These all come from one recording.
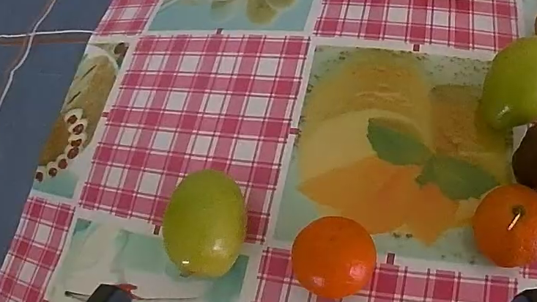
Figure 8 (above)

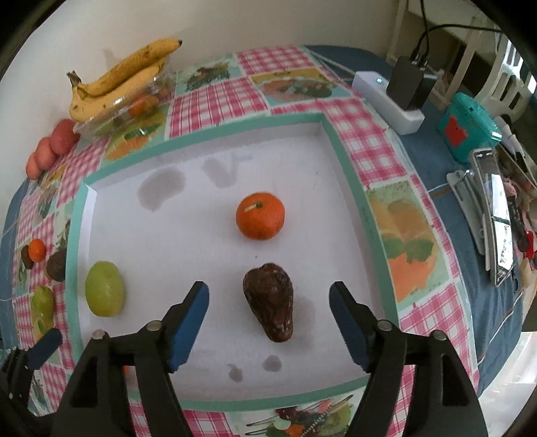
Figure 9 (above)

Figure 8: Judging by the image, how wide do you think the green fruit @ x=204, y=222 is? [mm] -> approx. 39 millimetres
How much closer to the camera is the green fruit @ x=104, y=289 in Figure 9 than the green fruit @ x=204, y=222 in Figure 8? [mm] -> 64 millimetres
